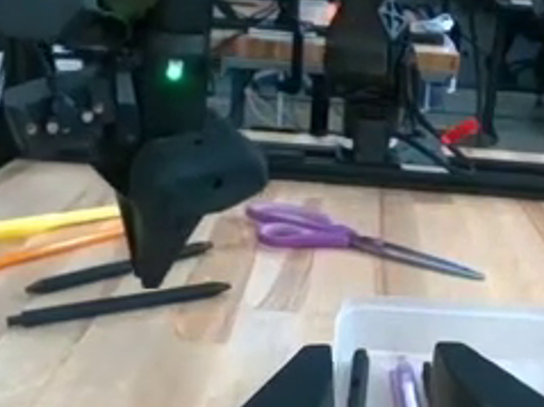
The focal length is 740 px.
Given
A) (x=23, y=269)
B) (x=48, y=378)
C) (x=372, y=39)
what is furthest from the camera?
(x=372, y=39)

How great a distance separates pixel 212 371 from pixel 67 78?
17.4 centimetres

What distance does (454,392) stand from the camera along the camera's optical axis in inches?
3.57

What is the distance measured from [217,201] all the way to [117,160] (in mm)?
60

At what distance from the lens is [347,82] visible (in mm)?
716

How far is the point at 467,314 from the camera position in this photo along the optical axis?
0.423 metres

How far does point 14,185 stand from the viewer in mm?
686

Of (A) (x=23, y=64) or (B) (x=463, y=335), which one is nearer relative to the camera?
(B) (x=463, y=335)

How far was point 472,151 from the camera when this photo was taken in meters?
0.772

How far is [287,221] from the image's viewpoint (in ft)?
2.005

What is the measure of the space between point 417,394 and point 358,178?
14.09 inches

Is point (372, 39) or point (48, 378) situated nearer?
point (48, 378)

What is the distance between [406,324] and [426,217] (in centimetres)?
23.5

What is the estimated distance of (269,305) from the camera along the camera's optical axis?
0.485 meters

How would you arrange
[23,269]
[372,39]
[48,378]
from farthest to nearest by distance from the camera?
[372,39] > [23,269] > [48,378]

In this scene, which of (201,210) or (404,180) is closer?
(201,210)

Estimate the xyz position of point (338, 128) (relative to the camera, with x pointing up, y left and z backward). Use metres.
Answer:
(0.077, -0.069, -0.774)

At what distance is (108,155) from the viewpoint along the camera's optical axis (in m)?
0.422

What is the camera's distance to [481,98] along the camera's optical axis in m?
3.509

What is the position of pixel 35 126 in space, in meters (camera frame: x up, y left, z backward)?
(0.040, 0.123, -0.403)

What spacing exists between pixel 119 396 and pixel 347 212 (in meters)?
0.321

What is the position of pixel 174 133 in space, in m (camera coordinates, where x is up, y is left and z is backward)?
(0.038, 0.053, -0.418)

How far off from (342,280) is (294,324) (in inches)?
2.90
